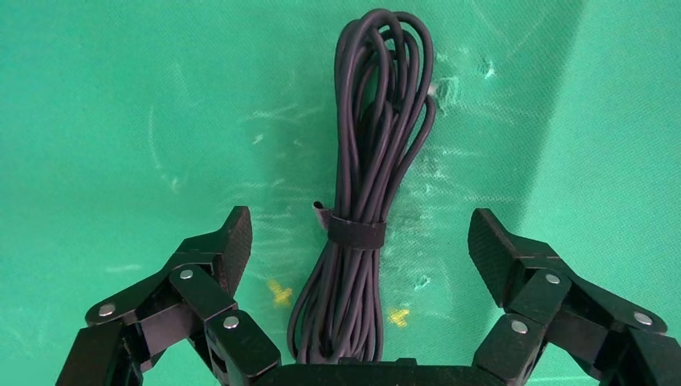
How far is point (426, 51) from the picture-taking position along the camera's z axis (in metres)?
0.140

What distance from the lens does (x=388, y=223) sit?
169mm

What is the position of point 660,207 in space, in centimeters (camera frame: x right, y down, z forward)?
(15.3, 0.5, 16.6)

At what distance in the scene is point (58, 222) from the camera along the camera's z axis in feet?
0.564

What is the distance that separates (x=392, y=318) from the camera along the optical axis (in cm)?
17.9

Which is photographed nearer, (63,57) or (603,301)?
(603,301)

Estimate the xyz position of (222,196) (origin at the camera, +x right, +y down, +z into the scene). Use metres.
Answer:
(-0.057, 0.000, 0.168)

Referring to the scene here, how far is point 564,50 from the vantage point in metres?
0.153

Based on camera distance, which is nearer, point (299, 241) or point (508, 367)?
point (508, 367)

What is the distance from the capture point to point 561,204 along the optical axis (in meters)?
0.166

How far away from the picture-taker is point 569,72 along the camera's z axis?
0.507ft

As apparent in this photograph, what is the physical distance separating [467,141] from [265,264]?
0.114 metres

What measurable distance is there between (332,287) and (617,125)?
0.493 ft

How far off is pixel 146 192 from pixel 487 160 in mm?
163

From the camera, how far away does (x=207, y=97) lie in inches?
6.25

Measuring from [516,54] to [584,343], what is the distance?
11.8 cm

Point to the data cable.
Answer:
[360,233]

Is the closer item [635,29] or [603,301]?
[603,301]
